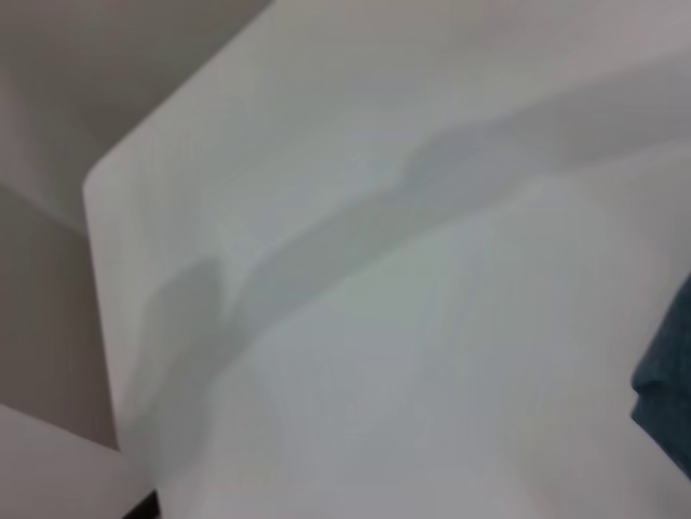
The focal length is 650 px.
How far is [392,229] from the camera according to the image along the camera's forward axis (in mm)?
398

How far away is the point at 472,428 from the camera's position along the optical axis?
30.1cm

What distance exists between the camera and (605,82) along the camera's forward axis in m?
0.364

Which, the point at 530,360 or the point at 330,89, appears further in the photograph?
the point at 330,89

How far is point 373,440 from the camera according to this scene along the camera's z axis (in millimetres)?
328

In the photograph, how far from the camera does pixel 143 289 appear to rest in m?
0.523

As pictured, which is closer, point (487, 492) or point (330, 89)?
point (487, 492)

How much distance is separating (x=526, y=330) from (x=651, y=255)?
0.212ft

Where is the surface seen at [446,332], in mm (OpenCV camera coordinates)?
(48, 37, 336)

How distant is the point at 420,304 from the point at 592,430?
0.375ft

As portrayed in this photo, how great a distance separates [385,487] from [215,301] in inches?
8.04

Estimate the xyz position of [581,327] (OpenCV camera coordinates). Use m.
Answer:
(0.103, 0.030, 0.297)

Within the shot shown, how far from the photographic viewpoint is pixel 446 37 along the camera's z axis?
1.541ft

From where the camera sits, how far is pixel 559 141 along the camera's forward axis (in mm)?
360

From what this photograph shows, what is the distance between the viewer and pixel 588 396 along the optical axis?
279 mm

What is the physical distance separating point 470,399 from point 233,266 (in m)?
0.222
